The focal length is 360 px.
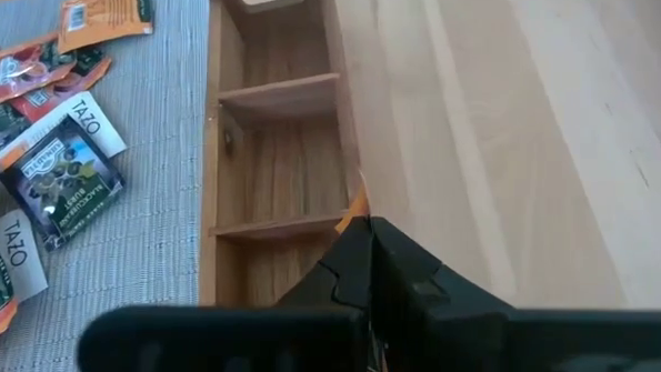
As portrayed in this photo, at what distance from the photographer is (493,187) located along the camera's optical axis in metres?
0.206

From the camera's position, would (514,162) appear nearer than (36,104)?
Yes

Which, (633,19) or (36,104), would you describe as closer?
(633,19)

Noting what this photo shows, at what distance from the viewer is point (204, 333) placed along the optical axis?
0.116 feet

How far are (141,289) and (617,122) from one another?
0.297 metres

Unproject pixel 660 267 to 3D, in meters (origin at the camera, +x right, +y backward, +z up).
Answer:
(0.167, -0.181, -0.041)

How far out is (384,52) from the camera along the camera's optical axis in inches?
9.82

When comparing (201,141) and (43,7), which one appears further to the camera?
(43,7)

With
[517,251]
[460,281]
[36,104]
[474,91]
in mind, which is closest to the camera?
[460,281]

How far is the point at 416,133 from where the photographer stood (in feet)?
0.736

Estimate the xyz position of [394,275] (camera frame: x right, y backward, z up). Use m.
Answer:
(0.013, -0.075, -0.019)

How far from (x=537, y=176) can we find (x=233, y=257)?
174 mm

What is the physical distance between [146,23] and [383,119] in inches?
8.43

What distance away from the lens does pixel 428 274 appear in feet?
0.229

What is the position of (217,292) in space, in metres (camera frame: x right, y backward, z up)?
(-0.050, -0.159, -0.047)

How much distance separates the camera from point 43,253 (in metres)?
0.232

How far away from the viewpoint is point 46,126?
26.2cm

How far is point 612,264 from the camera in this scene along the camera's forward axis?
0.184 meters

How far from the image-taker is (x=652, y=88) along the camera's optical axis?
0.211m

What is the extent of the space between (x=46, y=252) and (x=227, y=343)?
264mm

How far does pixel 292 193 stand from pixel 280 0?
5.03 inches

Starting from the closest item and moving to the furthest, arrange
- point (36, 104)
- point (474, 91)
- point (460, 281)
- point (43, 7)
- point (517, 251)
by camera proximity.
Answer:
point (460, 281)
point (517, 251)
point (474, 91)
point (36, 104)
point (43, 7)

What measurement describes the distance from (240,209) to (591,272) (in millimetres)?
187
